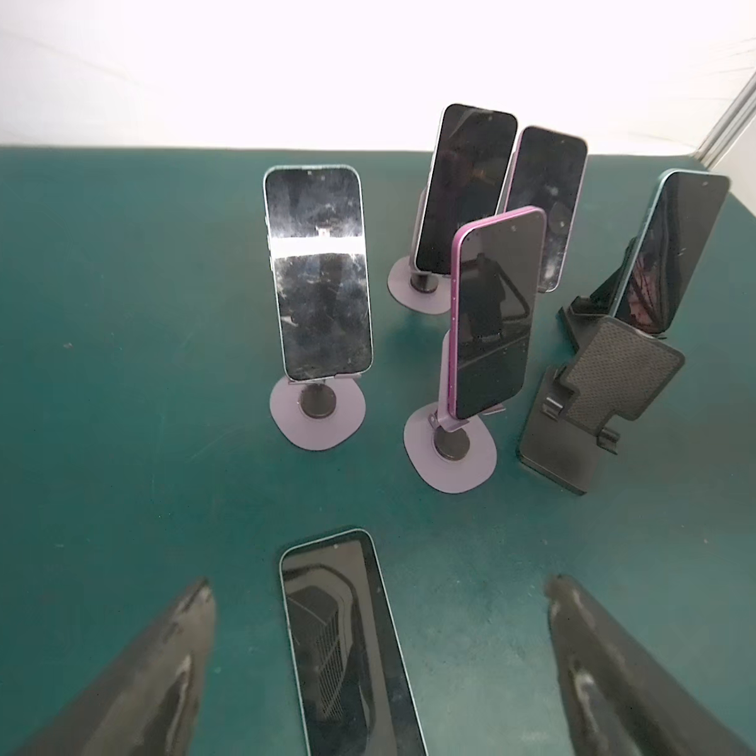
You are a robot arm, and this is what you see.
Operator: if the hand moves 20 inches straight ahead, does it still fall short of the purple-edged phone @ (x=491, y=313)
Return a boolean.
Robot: False
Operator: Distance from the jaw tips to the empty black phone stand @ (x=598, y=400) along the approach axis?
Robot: 24.5 centimetres
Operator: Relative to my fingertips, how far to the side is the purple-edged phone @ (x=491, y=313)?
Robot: 8.2 centimetres to the right
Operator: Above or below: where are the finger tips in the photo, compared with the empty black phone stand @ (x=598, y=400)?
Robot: Below
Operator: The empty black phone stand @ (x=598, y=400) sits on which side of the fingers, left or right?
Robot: Right
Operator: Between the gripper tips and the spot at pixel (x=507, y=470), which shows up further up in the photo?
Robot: The spot at pixel (x=507, y=470)
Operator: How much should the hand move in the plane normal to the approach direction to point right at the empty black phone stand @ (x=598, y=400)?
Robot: 19.2 centimetres to the right, then 10.1 centimetres down
